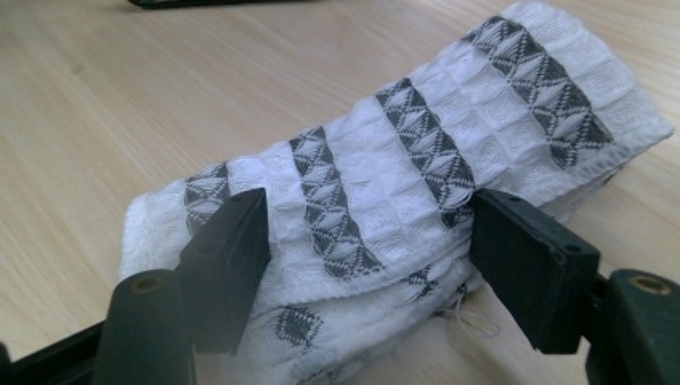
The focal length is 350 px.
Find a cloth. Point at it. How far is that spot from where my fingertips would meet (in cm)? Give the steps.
Where the fingertips would meet: at (366, 218), depth ≈ 11.2 cm
Cloth: at (417, 169), depth ≈ 9.7 cm
Forward = object depth − fingertip depth = 9.7 − 11.2 = -1.5 cm
Right of the fingertips ≈ 1.3 cm
Down from the fingertips ≈ -1.5 cm
Total distance = √(forward² + right² + down²) = √((-1.5)² + 1.3² + (-1.5)²) = 2.5 cm
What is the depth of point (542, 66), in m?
0.11
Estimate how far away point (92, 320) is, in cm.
11.6
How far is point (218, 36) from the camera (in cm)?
17.5
